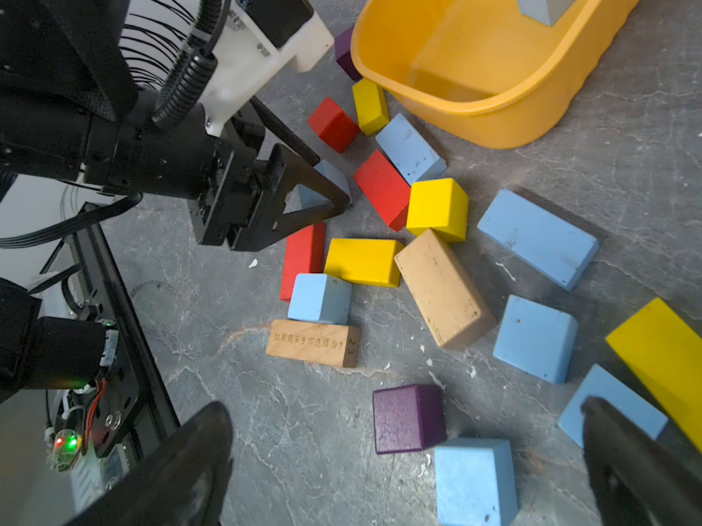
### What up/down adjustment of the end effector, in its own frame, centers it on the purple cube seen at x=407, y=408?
down 8.3cm

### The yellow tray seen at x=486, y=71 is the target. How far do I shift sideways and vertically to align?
right 5.9cm; up 5.3cm

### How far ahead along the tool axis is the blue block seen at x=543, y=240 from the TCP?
10.8cm

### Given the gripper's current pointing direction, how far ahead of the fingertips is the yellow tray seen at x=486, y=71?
22.6cm

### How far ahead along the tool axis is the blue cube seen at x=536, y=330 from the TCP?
6.7cm

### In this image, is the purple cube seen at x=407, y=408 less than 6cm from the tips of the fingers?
no

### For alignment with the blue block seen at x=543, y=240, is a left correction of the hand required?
no

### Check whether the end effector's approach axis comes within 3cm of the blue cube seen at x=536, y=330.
no

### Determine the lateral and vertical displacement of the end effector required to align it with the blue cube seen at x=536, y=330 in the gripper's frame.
right 6.1cm; down 3.6cm

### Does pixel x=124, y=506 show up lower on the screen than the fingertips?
yes

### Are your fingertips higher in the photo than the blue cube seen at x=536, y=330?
no

